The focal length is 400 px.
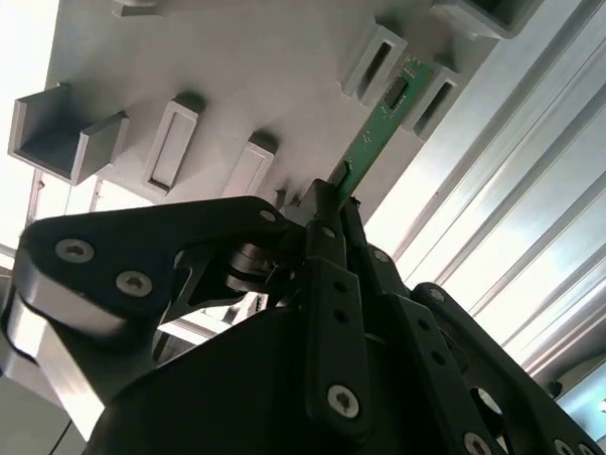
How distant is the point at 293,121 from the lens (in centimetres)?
22.8

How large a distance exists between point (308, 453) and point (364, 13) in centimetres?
20.1

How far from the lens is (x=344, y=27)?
204 millimetres

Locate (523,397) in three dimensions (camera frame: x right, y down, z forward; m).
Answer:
(0.052, 0.040, 0.092)

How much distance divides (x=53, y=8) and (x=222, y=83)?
9.8 centimetres

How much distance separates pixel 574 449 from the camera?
0.082 metres

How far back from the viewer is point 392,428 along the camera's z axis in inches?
2.86

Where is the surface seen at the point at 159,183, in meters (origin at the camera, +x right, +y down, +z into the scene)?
(-0.088, -0.027, 0.244)

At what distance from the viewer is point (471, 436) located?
68 millimetres

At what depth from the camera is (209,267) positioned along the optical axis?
0.110 m

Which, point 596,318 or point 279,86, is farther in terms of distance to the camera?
point 596,318

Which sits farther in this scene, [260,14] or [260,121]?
[260,121]

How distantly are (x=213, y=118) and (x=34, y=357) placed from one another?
0.176 metres

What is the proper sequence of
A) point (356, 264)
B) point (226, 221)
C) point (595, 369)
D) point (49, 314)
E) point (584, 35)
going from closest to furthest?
point (49, 314) → point (226, 221) → point (356, 264) → point (584, 35) → point (595, 369)

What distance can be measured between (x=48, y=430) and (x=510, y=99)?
199.9 centimetres

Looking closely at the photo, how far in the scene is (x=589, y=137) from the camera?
0.746 feet

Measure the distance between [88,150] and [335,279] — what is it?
0.172 meters

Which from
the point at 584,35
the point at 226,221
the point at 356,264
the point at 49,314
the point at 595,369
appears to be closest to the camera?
the point at 49,314

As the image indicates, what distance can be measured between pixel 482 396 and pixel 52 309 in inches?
3.97

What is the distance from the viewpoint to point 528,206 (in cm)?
25.1

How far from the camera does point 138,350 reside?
0.242 ft

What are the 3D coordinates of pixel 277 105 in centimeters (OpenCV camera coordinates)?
(-1.4, -6.9, 22.4)
